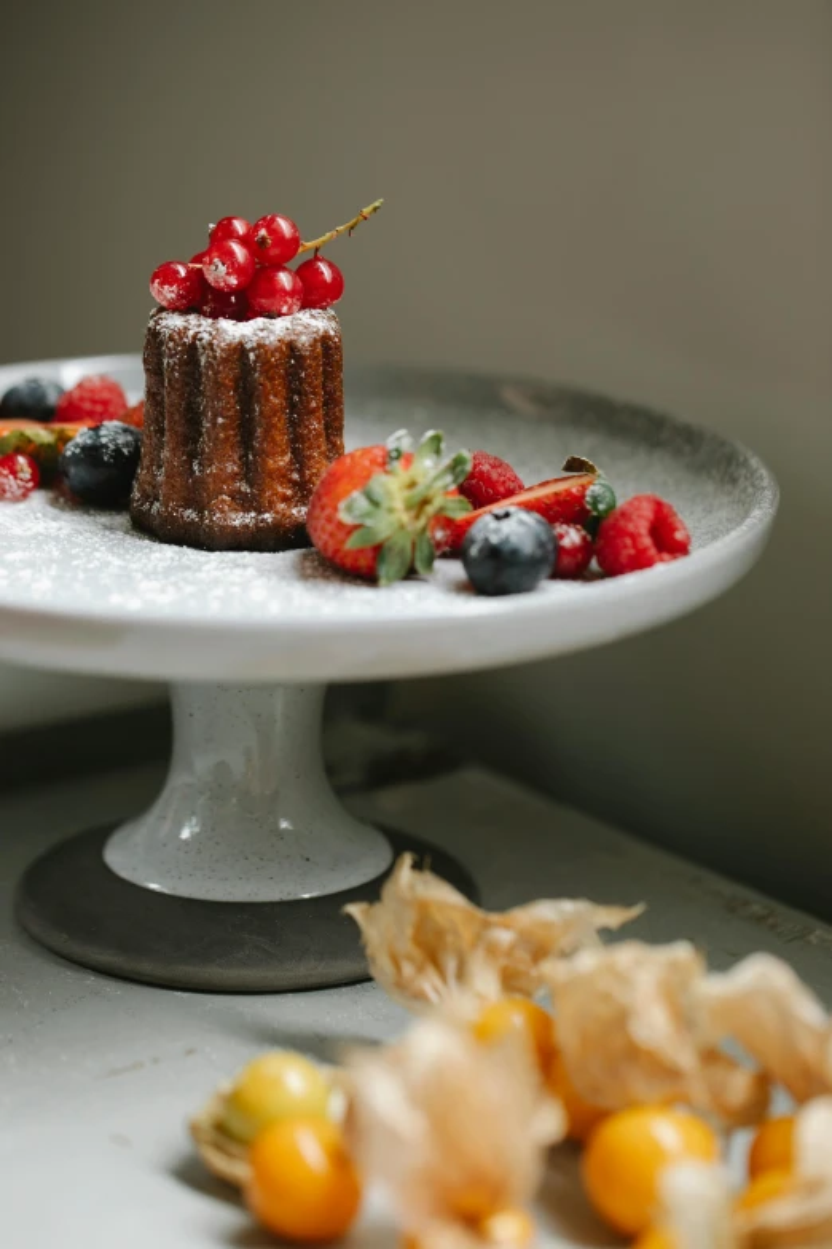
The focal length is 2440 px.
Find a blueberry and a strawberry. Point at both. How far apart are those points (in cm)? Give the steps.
Blueberry: at (509, 551), depth ≈ 47.6 cm
Strawberry: at (545, 503), depth ≈ 51.1 cm
Difference in the image plane ≈ 1.4 cm
Depth difference = 51.1 − 47.6 = 3.5 cm
Total distance = √(difference in the image plane² + depth difference²) = √(1.4² + 3.5²) = 3.8 cm
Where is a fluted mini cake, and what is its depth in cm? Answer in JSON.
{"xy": [236, 426], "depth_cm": 52.7}
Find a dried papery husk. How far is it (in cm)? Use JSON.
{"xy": [466, 938], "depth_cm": 47.5}
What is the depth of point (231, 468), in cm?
52.8
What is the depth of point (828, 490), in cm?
58.1
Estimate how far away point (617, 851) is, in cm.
61.5
